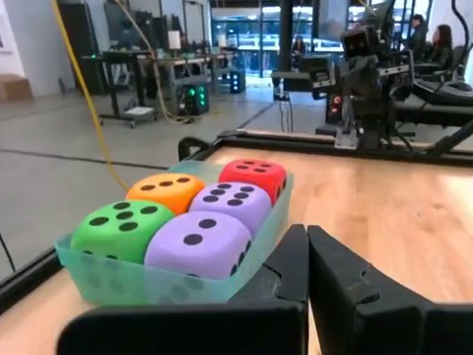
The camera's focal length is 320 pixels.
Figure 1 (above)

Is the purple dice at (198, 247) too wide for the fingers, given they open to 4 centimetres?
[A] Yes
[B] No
[A] Yes
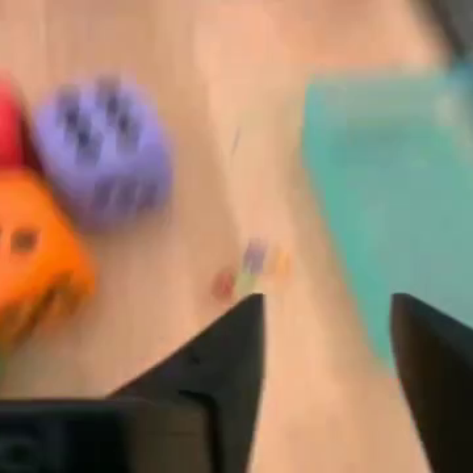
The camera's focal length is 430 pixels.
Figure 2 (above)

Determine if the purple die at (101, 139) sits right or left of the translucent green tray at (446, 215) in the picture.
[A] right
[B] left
[B] left
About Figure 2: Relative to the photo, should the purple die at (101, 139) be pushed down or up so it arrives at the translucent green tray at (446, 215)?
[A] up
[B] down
[B] down
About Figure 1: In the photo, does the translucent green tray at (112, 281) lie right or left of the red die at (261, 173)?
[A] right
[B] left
[B] left
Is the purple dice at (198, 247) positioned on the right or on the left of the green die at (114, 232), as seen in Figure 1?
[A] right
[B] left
[A] right
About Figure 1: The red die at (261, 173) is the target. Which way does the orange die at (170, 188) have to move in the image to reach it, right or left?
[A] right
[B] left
[A] right
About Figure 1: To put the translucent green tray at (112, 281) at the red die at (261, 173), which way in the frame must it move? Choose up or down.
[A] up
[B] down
[A] up
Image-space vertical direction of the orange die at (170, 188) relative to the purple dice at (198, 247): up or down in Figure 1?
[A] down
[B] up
[B] up
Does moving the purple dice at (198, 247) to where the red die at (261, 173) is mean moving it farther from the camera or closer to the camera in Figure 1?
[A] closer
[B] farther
[B] farther
